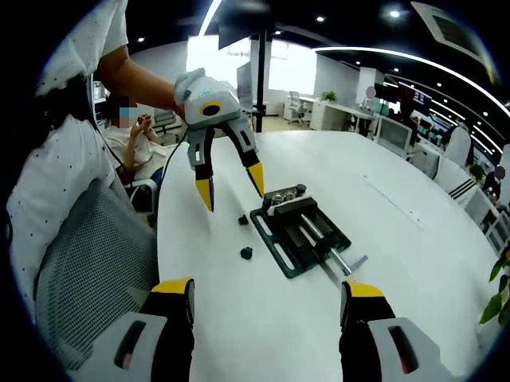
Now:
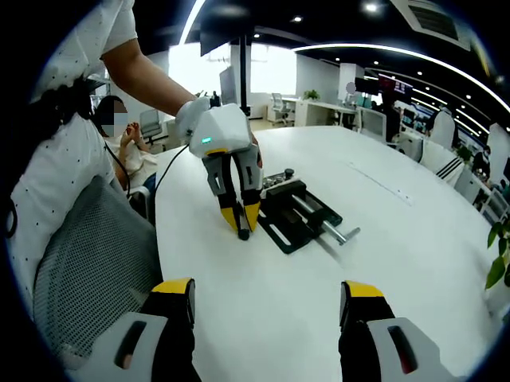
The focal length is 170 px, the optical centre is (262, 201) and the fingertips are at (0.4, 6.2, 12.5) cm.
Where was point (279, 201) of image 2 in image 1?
[286, 218]
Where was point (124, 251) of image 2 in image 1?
[122, 258]
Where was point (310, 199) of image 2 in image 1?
[320, 219]
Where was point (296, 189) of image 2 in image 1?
[307, 208]
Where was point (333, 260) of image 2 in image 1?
[336, 288]
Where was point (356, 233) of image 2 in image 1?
[363, 262]
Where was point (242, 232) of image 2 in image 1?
[245, 251]
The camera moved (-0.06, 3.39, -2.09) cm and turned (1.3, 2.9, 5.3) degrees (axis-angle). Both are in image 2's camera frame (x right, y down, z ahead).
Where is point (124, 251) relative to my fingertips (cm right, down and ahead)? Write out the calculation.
Match in image 1: (122, 258)
Lens distortion: too large to triangulate
Depth ≈ 19.1 cm
Right of the camera ≈ -21.5 cm
Down from the camera ≈ 7.9 cm
Offset = (right, down, depth) - fingertips = (-21.5, 7.9, 19.1) - (0.4, 6.2, 12.5) = (-21.9, 1.7, 6.6) cm
Would the fingertips close on that exact spot? no
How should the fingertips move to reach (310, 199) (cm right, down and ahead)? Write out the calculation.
Match in image 1: (320, 219)
Lens distortion: small
With the camera's turn undone = (320, 219) rotated by (-1.3, -2.9, -5.3) degrees = (312, 218)
Disparity in y = 218 - 199 = 19 px
Pixels from centre = 218 - 201 = 17 px
Depth = (focal length * move down - pixels from centre * move ahead) / disparity = (170 * 3.39 - 17 * (-2.09)) / 19 = (576.3 - (-35.53)) / 19 = 611.83 / 19 = 32.2 cm
Right of the camera ≈ 9.4 cm
Down from the camera ≈ -0.4 cm
Offset = (right, down, depth) - fingertips = (9.4, -0.4, 32.2) - (0.4, 6.2, 12.5) = (9.0, -6.6, 19.7) cm
Would the fingertips close on that exact spot? no
